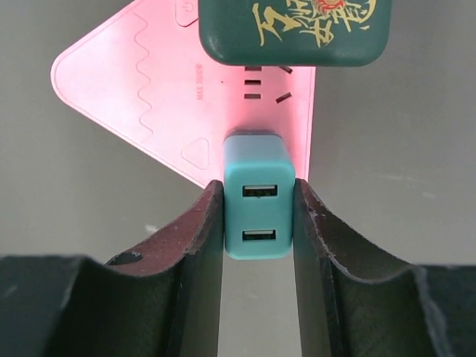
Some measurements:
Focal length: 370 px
> To grab the pink power strip seen at (x=139, y=74), should the gripper move toward the right or left side of the image?
Left
> To set a sponge in the same half of the image as the pink power strip seen at (x=139, y=74), should the robot put it in the right or left half?
Left
